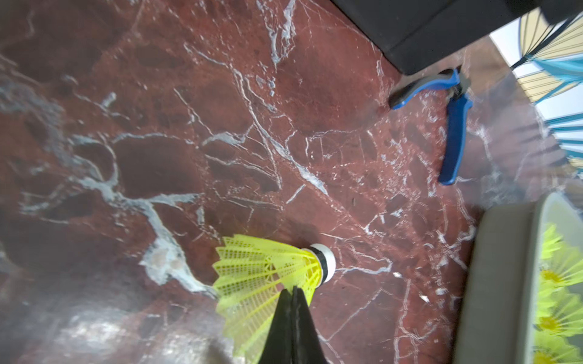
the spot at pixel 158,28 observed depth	0.13 meters
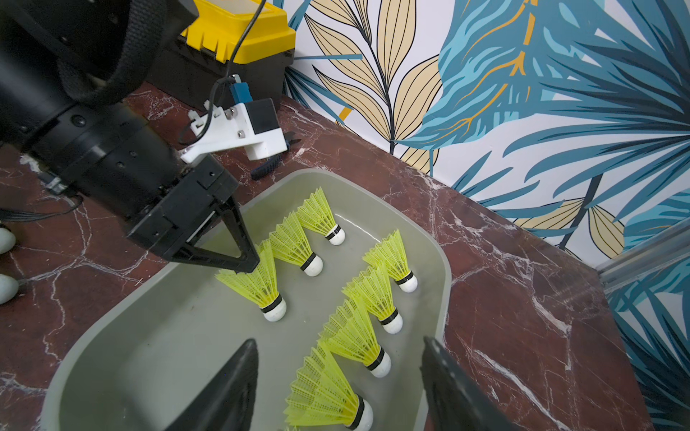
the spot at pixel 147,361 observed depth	0.22 meters
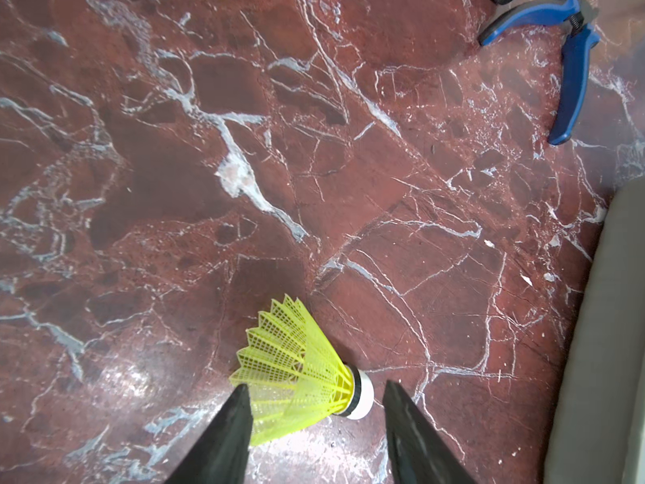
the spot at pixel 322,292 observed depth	0.18 meters
